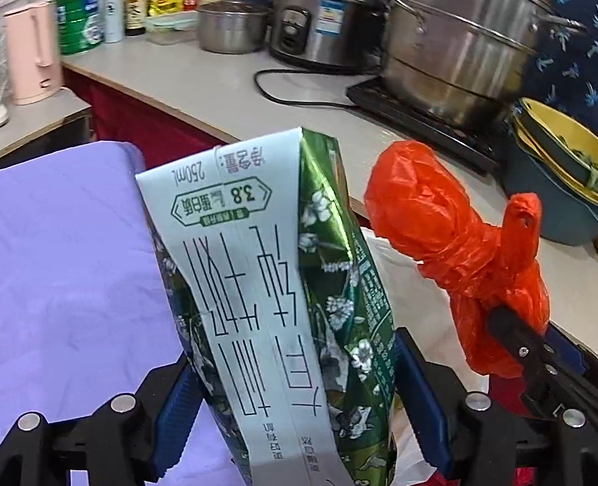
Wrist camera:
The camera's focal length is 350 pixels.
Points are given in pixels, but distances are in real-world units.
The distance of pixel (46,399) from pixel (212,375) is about 240 mm.
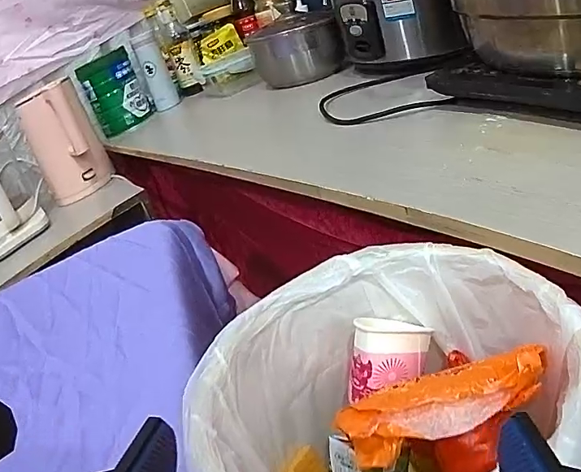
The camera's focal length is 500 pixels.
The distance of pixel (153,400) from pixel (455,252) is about 258 mm.
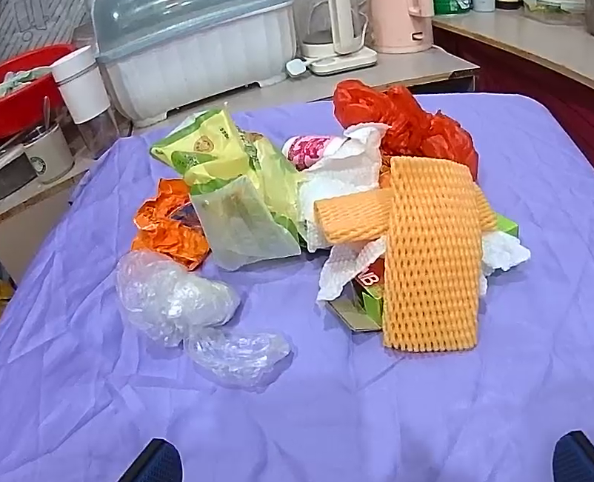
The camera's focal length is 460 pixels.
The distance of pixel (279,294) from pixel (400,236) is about 124 mm.
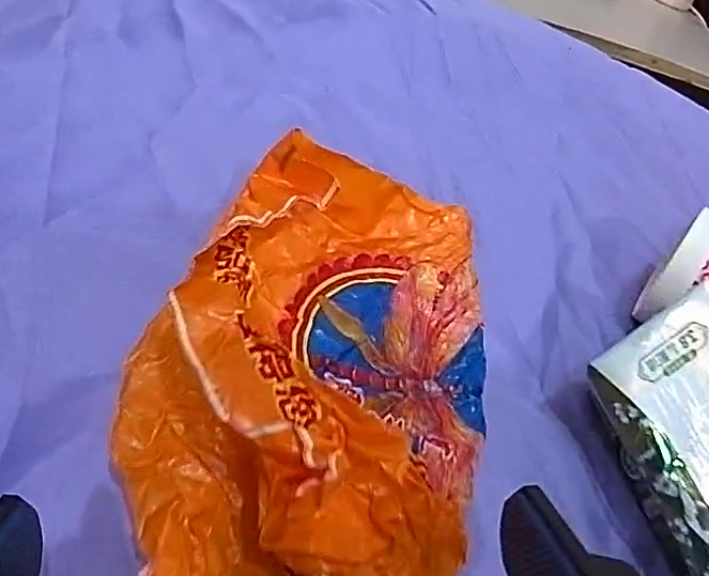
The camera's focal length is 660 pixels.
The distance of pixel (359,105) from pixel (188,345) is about 165 mm.
